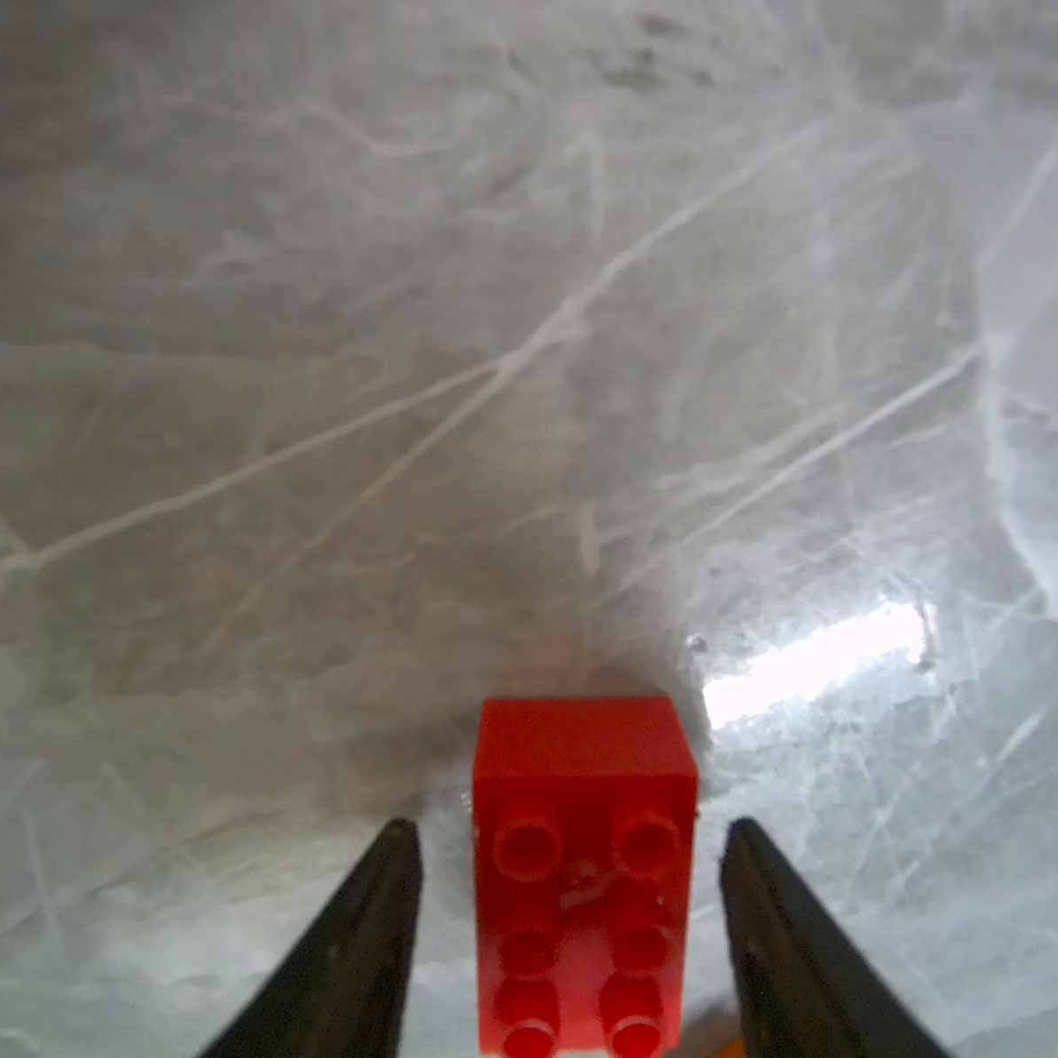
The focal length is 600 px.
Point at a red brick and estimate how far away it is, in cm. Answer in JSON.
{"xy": [584, 878], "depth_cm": 8.4}
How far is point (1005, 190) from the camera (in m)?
0.085
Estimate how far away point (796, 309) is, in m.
0.088
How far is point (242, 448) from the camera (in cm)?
8.9
